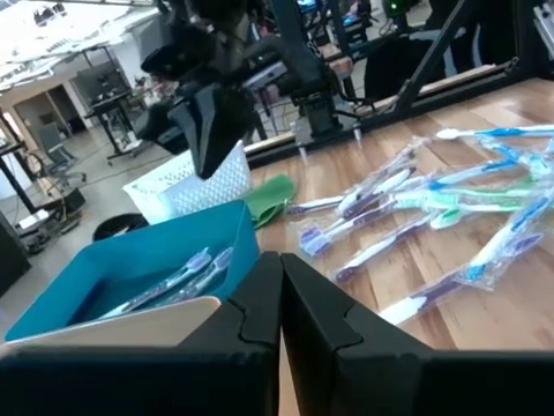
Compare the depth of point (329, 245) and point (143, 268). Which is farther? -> point (143, 268)
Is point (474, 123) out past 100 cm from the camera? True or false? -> False.
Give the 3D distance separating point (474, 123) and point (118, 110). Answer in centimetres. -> 520.7
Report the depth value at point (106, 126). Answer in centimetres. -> 502.0
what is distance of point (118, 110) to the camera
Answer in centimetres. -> 500.7
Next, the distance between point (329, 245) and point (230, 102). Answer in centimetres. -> 20.1
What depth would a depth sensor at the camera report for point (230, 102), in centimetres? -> 33.6
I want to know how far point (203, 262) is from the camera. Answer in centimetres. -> 47.4
